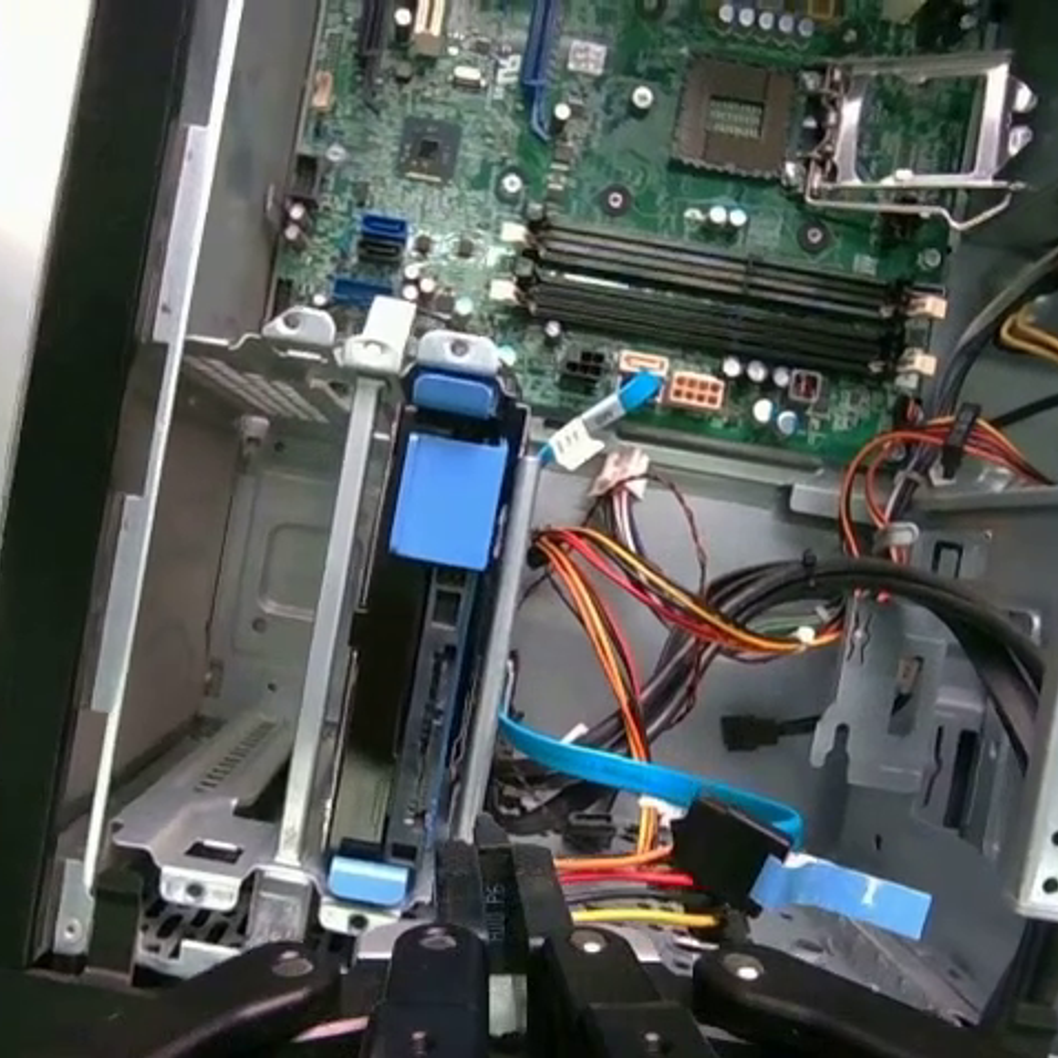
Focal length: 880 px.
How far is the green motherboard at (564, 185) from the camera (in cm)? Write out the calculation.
Actual span ≈ 24.4 cm
Endpoints: (299, 148), (948, 240)
Span in pixels = √((948 - 299)² + (240 - 148)²) = 655 px
Depth = focal length × actual span / span in pixels = 880 × 24.4 / 655 = 32.8 cm
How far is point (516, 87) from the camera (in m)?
0.325
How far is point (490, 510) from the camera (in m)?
0.188
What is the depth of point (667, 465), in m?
0.336
